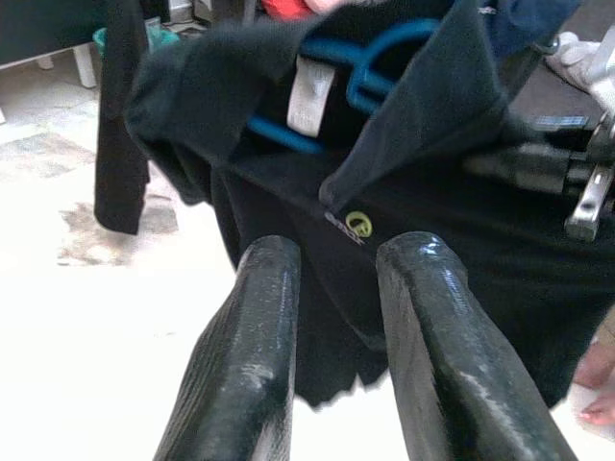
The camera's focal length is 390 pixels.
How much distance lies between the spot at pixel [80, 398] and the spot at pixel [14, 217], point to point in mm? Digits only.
569
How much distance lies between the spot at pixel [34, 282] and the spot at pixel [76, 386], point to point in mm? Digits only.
297
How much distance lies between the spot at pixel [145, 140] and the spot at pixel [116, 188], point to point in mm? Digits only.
732
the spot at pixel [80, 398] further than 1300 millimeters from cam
nope
